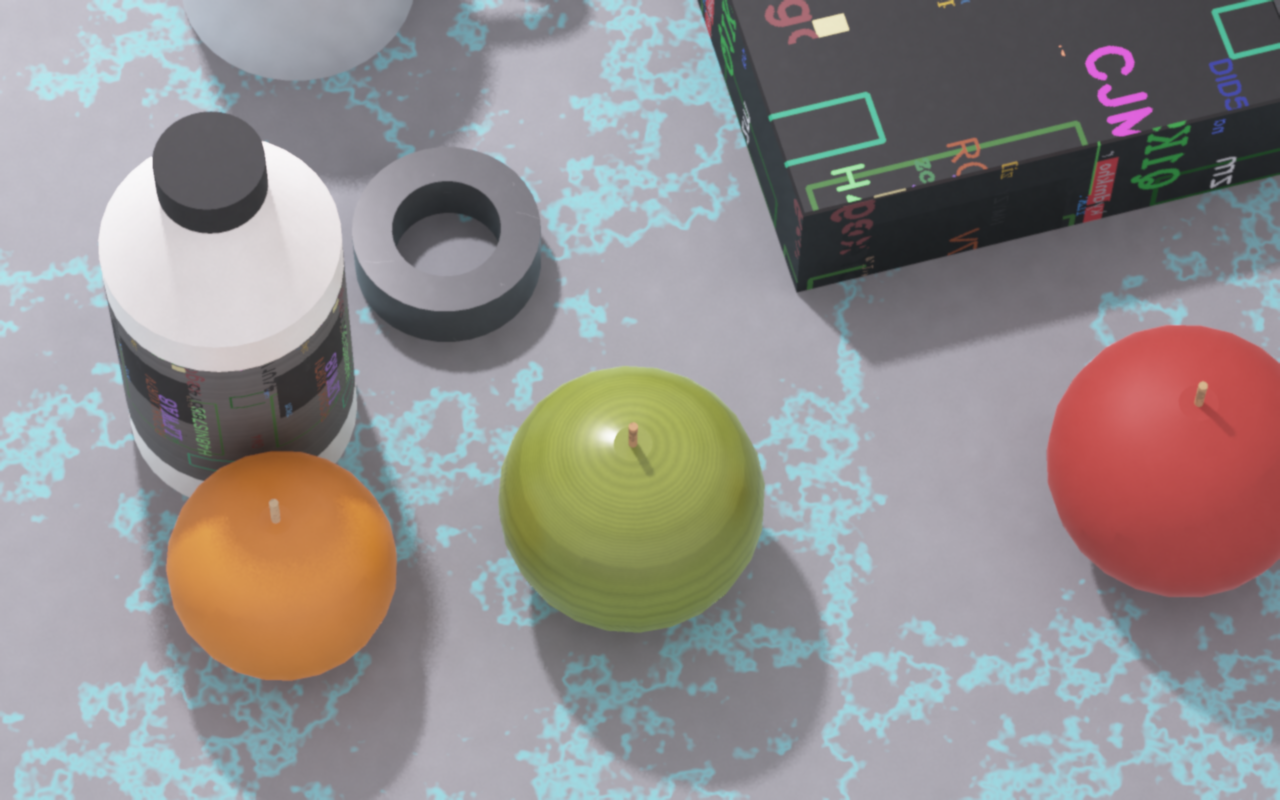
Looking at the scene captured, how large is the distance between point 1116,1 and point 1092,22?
10 millimetres

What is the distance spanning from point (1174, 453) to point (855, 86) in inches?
6.13

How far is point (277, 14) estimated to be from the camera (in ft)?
4.471

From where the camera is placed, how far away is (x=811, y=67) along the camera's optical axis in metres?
1.345

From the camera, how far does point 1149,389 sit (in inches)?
50.10

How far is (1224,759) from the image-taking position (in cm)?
129.7

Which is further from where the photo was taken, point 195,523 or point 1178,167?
point 1178,167

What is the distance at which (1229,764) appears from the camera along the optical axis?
1296mm

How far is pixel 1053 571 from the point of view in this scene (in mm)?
1323

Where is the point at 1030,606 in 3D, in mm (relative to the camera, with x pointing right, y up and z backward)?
(111, -59, -1318)

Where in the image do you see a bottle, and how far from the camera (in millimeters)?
(228, 302), 1236 millimeters

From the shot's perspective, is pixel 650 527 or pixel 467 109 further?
pixel 467 109

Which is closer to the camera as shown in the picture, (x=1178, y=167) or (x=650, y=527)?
(x=650, y=527)

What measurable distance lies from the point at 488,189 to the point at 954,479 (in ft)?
0.529

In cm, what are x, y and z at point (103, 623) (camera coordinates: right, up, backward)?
(-15.2, -6.3, -131.2)

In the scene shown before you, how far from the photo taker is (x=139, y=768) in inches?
50.87

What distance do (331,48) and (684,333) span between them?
0.453 ft

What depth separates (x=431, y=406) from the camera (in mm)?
1345
